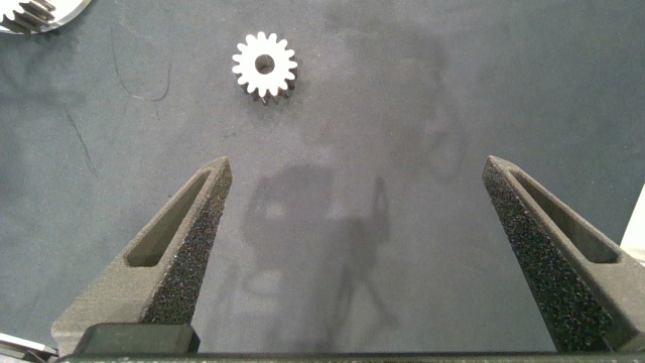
[request] Range to pixel <555, 56>, in inches?
[reply] 11.9 inches
[request] Range to pixel <419, 221>, in inches?
[reply] 11.8 inches
[request] Range to pixel <262, 295>, in inches?
[reply] 11.5 inches
[request] Range to pixel <444, 247>, in inches?
[reply] 11.9 inches
[request] Range to pixel <164, 92>, in inches?
[reply] 10.9 inches
[request] Range to pixel <77, 172>, in inches?
[reply] 10.9 inches
[request] How far is pixel <571, 296> from where the picture was taken, in inches?
[reply] 3.1 inches
